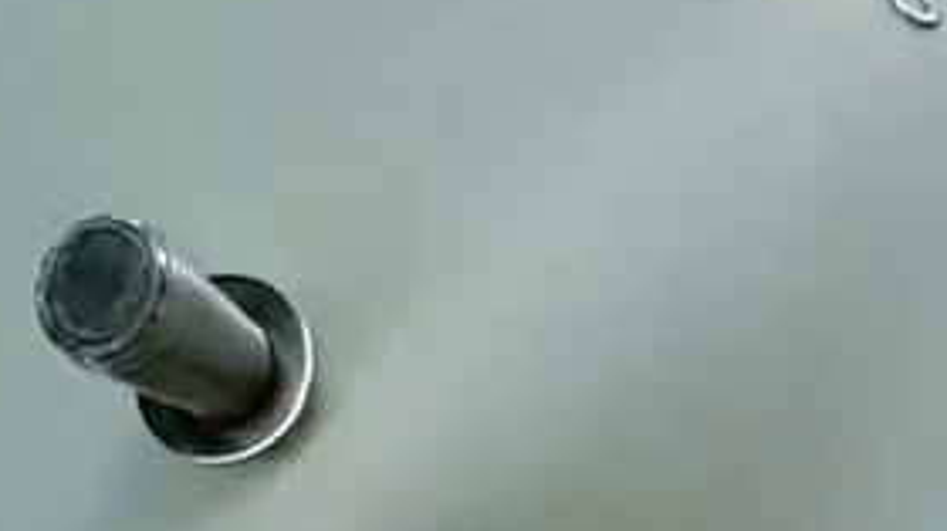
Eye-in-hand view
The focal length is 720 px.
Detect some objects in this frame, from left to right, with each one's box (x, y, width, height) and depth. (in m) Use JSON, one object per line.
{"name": "metal bolt", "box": [37, 216, 237, 207], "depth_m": 0.080}
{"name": "small metal washer", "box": [135, 274, 180, 193], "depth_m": 0.131}

